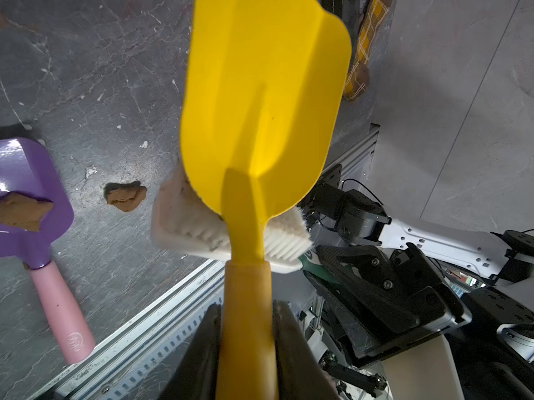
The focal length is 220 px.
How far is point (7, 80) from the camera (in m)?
0.150
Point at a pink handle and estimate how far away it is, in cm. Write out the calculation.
Pixel: (71, 331)
Endpoints: (41, 267), (84, 358)
Size in the image = sqrt((84 - 41)^2 + (358 - 267)^2) = 101 px
True size ≈ 9.4 cm
Distance from the camera = focal length * true size / size in the image = 220 * 9.4 / 101 = 20.5 cm
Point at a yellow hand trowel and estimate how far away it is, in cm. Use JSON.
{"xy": [271, 50], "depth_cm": 10.7}
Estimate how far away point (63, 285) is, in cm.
20.1
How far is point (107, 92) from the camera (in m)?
0.188
